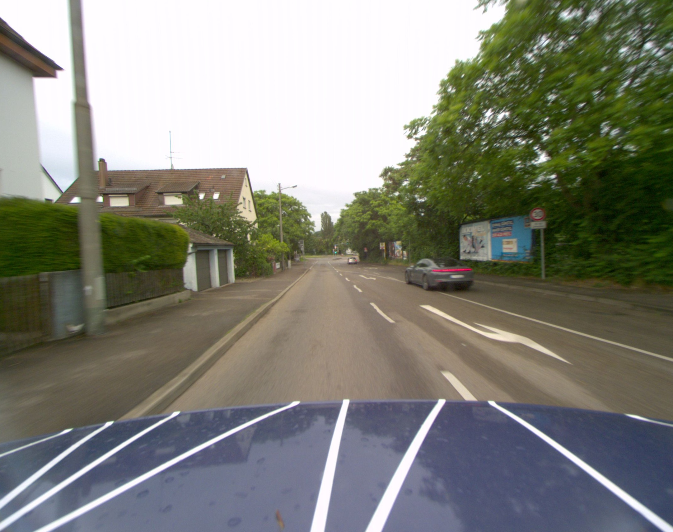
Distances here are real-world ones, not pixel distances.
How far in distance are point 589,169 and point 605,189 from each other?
0.73 m

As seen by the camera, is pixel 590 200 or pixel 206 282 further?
pixel 206 282

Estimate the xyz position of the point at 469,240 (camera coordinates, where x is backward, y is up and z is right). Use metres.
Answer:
(-19.37, 1.81, 9.36)

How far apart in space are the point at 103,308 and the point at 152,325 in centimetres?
105

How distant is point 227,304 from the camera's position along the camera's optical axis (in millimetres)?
9853

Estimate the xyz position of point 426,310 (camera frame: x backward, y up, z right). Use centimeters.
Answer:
(-850, -134, 275)

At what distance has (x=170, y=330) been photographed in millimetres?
6481

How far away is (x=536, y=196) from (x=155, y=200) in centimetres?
3172

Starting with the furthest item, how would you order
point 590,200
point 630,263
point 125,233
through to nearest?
point 590,200 > point 630,263 > point 125,233

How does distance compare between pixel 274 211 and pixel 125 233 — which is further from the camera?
pixel 274 211

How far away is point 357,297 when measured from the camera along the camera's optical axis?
11568 millimetres

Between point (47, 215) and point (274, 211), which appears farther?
point (274, 211)

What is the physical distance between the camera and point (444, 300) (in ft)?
33.2

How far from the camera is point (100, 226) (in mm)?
6176

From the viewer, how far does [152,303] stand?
8.24m

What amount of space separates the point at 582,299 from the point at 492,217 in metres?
9.21

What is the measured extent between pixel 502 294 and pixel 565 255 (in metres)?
2.81

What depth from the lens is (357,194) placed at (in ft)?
141

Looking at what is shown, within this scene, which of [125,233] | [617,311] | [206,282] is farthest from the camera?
[206,282]

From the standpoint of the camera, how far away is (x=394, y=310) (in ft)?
28.3

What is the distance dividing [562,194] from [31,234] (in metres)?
17.8

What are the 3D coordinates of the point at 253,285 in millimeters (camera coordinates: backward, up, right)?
(-17234, -1156, -4925)

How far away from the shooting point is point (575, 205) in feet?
33.5
